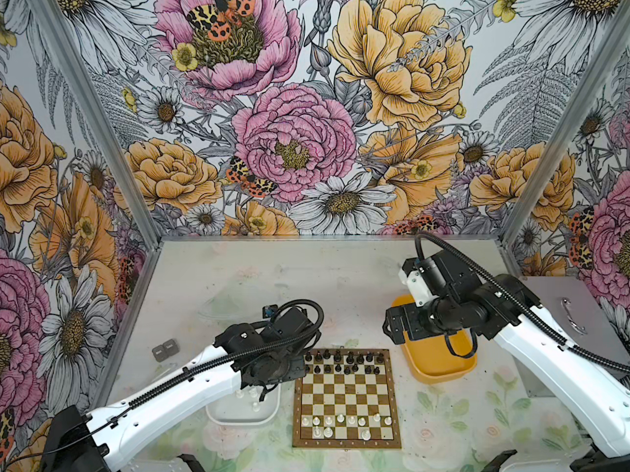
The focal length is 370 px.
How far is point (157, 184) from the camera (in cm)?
112.7
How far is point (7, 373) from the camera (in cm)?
67.8
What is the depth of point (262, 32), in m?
0.833
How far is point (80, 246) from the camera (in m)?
0.896
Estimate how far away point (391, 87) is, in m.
0.920
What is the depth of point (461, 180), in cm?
112.3
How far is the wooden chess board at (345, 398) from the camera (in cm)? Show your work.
Real size ≈ 23.7 cm
Opposite edges: (295, 398), (395, 398)
Apparent size = 395 − 295 = 100 px
Depth = focal length × real size ÷ apparent size = 370 × 23.7 ÷ 100 = 87.7 cm
